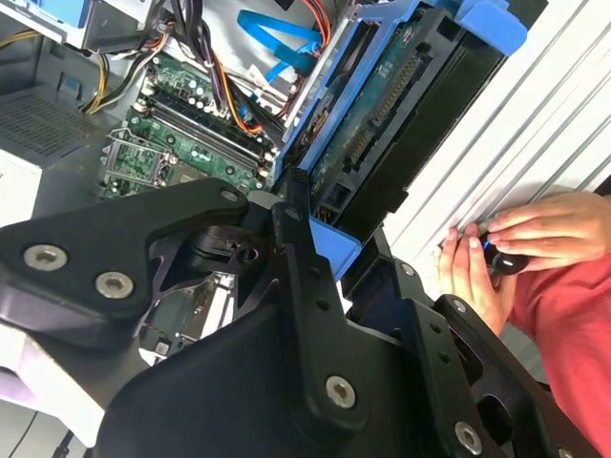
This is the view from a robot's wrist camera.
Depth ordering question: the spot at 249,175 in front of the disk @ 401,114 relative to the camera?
No.

